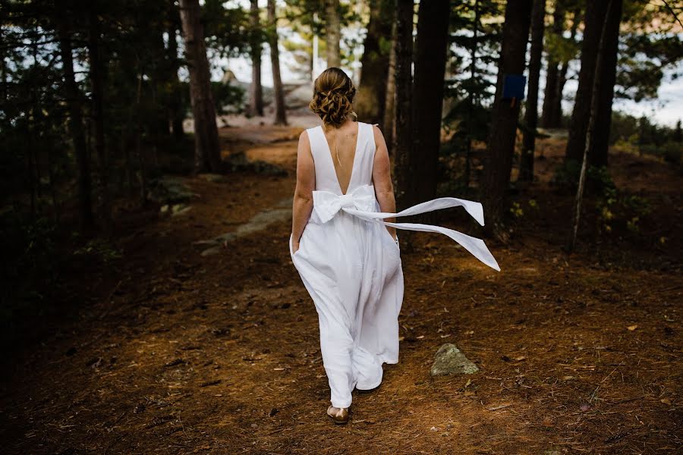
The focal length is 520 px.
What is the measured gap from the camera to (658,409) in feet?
10.7

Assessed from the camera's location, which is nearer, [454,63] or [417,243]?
[417,243]

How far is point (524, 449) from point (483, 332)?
1.94 metres

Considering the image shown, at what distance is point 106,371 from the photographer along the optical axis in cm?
502

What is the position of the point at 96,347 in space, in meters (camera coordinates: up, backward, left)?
(-1.32, -5.66, 2.68)

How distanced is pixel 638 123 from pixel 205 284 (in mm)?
19408

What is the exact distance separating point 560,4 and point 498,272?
10933 millimetres

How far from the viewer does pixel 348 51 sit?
76.7 ft

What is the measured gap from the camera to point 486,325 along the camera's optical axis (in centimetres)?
508

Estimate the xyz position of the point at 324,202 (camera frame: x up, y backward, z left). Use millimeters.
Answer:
(187, -3809, 126)

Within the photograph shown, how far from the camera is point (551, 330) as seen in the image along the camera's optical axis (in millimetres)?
4719

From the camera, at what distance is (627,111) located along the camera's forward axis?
73.9 feet

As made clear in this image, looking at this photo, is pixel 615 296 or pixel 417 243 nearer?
pixel 615 296

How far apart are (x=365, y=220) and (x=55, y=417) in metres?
3.01

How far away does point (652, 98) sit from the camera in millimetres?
21156

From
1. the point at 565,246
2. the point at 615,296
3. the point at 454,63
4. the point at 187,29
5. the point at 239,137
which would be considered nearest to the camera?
the point at 615,296

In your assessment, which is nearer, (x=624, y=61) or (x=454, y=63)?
(x=454, y=63)

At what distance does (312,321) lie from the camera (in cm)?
586

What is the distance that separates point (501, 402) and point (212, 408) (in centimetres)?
223

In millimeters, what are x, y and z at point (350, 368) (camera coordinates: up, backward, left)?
(-1055, -3857, -65)

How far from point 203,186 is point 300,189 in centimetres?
969

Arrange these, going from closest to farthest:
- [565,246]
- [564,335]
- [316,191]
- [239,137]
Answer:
[316,191]
[564,335]
[565,246]
[239,137]

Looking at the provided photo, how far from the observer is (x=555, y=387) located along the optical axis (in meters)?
3.69
